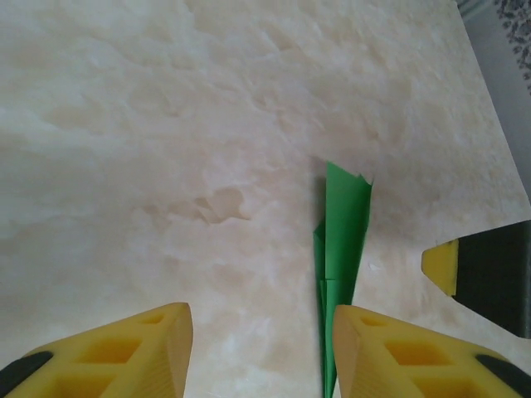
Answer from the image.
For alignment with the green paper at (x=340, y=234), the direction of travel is right.
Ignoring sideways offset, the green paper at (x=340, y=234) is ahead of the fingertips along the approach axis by 0.17 m.
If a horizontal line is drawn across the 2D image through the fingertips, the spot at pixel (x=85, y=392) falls below it.
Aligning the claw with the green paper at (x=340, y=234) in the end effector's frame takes 0.07 m right and 0.08 m down.
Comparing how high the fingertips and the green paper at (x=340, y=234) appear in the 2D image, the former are lower.
